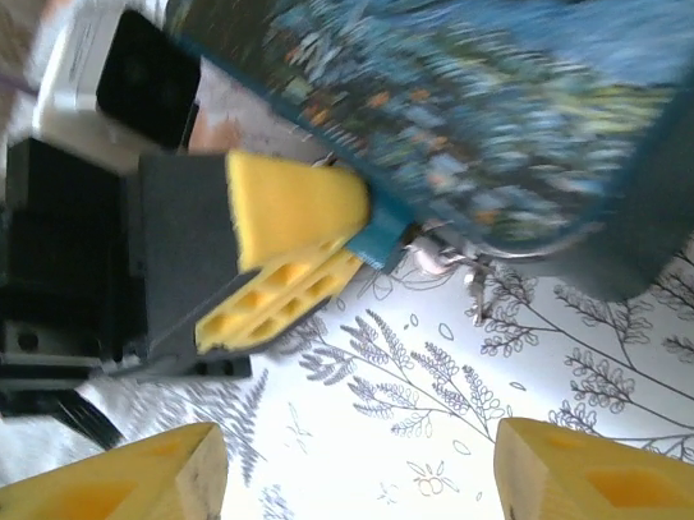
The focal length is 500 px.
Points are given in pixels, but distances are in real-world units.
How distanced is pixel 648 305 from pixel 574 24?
0.08 m

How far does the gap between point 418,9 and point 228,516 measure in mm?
209

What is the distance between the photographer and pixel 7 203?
13.4 centimetres

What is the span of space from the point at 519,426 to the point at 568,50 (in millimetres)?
65

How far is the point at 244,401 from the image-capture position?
0.22 meters

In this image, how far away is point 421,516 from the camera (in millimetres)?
161

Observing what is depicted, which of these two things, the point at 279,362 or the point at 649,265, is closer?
the point at 649,265

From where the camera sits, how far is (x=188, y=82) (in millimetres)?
197

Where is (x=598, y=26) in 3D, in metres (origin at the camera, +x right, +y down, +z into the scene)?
(0.042, -0.039, 0.081)

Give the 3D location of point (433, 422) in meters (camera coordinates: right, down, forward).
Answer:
(0.029, 0.054, 0.165)

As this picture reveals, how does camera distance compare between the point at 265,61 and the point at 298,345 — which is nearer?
the point at 265,61

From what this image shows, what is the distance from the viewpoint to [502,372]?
0.15 meters

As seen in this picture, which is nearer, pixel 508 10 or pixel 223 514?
pixel 508 10

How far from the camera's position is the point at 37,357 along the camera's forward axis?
0.13 metres

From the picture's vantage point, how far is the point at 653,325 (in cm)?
13.1

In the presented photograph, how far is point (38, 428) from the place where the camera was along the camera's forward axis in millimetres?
344

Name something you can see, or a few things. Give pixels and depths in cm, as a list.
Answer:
- tin (492, 74): 9.1 cm
- padlock (384, 238): 13.6 cm

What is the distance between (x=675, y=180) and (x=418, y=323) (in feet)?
0.33
